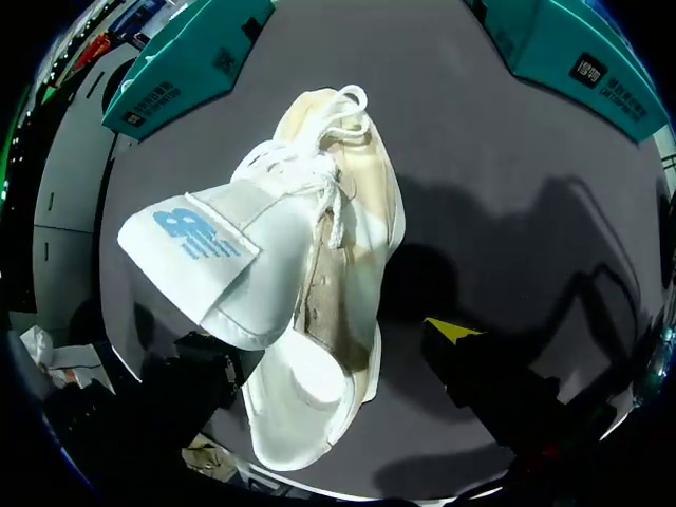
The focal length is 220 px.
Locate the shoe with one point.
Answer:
(306, 296)

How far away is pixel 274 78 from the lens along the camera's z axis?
0.237 metres

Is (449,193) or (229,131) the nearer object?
(449,193)

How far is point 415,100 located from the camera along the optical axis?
0.188 meters

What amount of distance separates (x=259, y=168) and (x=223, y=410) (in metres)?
0.346

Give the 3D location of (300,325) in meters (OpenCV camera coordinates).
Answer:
(-0.016, 0.031, 0.080)

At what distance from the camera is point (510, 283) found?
157 mm

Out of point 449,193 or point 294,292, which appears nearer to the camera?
point 294,292

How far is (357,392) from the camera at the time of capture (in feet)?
0.344

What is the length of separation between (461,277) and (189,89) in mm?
447

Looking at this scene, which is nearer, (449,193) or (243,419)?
(449,193)

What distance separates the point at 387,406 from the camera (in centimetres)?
17.7

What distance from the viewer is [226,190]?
74 millimetres

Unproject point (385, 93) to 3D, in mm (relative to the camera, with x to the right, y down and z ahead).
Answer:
(45, -159, 197)

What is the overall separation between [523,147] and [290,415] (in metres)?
0.309

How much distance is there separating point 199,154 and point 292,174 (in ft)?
0.871

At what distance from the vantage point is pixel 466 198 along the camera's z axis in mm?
173

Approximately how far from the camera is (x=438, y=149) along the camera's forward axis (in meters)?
0.181

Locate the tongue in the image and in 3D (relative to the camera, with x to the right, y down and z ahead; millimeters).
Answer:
(202,238), at (-38, -1, 52)
